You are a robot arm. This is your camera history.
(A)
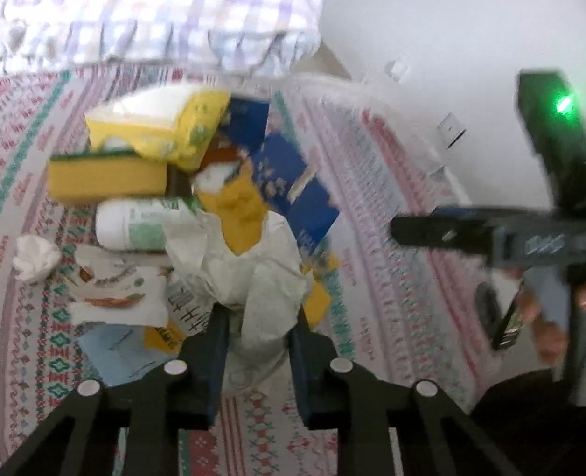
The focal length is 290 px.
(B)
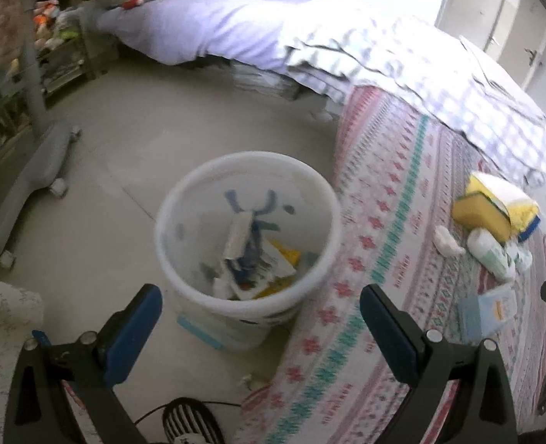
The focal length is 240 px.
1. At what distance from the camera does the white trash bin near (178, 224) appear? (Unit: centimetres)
I'd estimate 25.3 centimetres.
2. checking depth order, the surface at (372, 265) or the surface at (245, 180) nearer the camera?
The surface at (372, 265) is closer to the camera.
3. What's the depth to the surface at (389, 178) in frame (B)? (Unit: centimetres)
Roughly 27.1 centimetres from the viewpoint.
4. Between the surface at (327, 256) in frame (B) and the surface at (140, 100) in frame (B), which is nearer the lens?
The surface at (327, 256) in frame (B) is the nearer one.
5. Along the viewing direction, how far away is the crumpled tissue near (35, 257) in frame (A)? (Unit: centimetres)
Roughly 13.9 centimetres from the viewpoint.
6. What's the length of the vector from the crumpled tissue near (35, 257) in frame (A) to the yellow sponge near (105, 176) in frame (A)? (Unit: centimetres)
~7.9 centimetres
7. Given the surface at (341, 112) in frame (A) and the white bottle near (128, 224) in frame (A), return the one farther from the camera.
the surface at (341, 112) in frame (A)
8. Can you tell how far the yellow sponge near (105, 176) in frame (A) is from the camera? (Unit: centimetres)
Somewhere near 15.6 centimetres.
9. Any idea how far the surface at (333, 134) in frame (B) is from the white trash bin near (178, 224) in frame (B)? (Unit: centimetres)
I get 70.2 centimetres.
